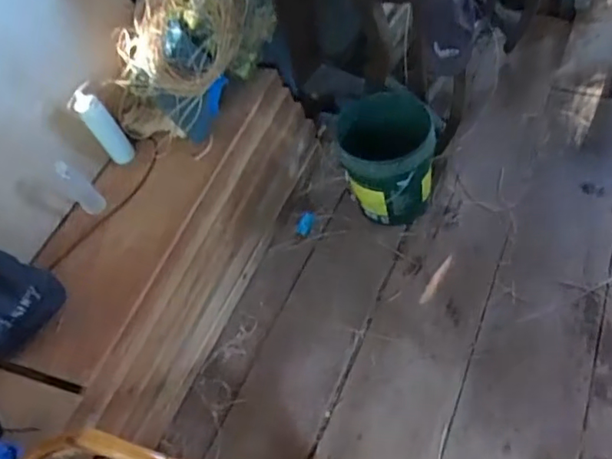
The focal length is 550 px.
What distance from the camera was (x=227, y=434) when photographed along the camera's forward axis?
1.397 meters

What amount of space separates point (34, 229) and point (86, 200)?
0.462 feet

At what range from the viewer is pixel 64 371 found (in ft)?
4.608

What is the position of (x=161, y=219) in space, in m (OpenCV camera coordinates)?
(-0.403, -0.030, 1.653)

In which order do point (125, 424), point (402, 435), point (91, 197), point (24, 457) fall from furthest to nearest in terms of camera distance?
1. point (91, 197)
2. point (125, 424)
3. point (402, 435)
4. point (24, 457)

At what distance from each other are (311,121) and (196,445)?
1040 mm

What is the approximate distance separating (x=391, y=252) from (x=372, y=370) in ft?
1.370

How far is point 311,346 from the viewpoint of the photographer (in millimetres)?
1593

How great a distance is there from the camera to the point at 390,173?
4.763ft

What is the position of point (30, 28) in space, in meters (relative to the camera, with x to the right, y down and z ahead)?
(-0.672, -0.500, 1.472)

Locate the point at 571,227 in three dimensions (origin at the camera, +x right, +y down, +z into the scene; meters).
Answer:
(0.774, -0.005, 1.500)

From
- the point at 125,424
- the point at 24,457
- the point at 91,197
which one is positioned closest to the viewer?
the point at 24,457

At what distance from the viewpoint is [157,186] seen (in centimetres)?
163.3

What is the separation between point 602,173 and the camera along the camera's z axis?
1573 millimetres

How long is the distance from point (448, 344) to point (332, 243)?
0.499 meters

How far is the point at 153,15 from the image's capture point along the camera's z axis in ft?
5.440

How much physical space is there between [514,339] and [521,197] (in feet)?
1.447

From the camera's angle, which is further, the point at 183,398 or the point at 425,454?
the point at 183,398

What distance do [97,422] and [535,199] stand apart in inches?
51.55

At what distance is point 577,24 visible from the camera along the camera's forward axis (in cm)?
181.6

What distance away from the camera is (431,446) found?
1.265m

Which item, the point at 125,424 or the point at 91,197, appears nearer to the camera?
the point at 125,424

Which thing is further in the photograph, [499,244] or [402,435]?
[499,244]
